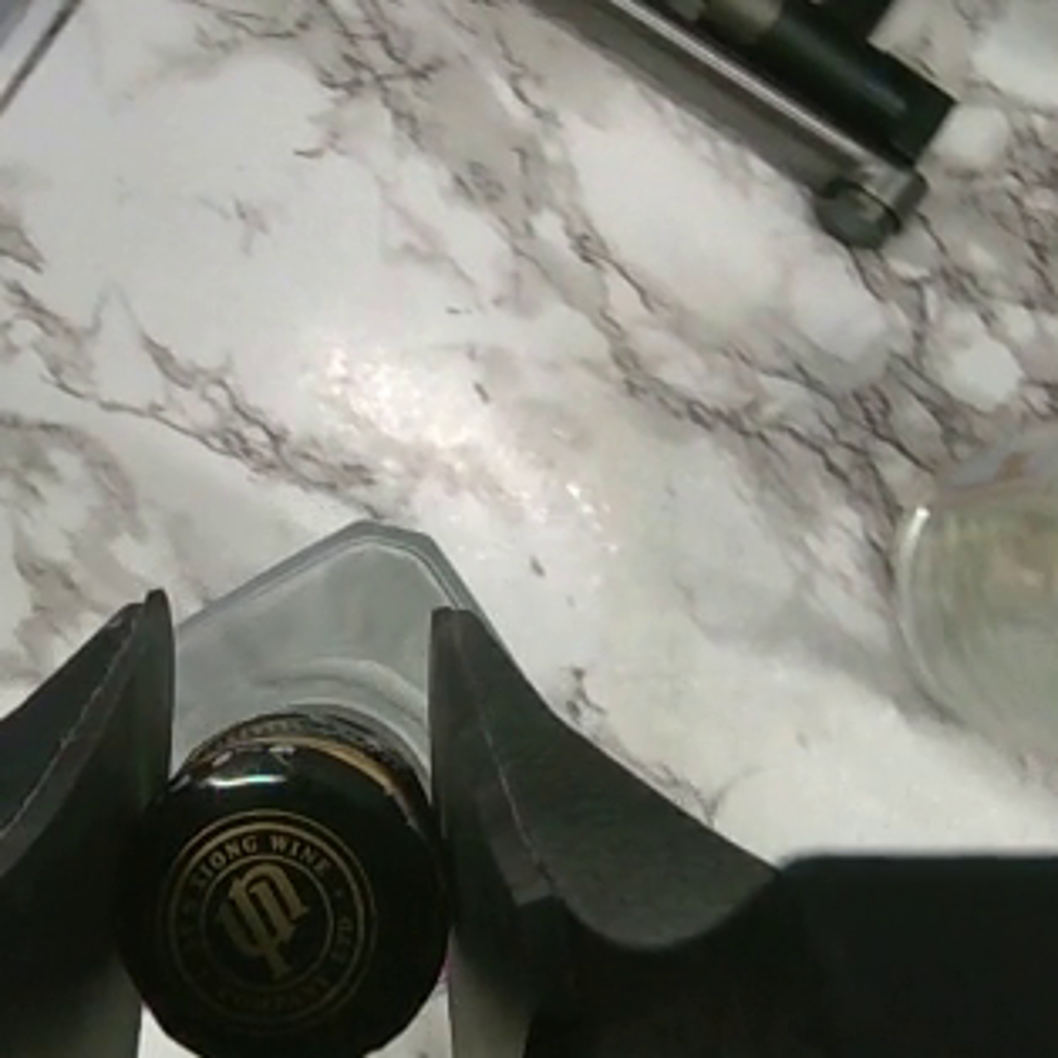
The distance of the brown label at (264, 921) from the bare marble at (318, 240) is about 31.4 cm.
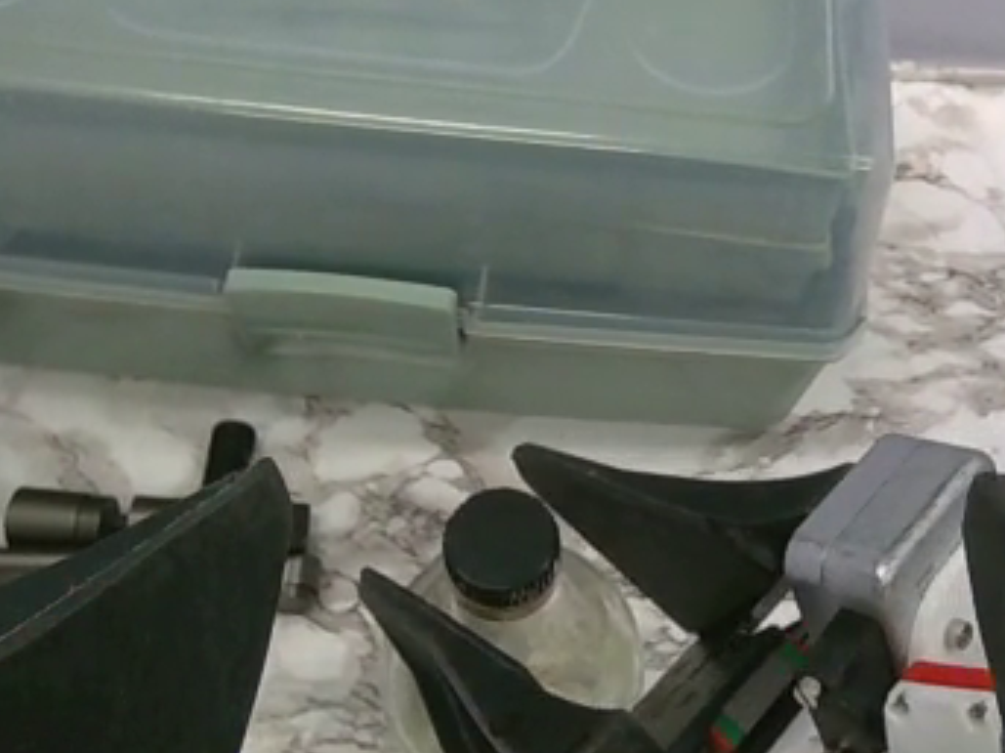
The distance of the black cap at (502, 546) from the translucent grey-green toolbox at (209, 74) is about 22.0 cm.
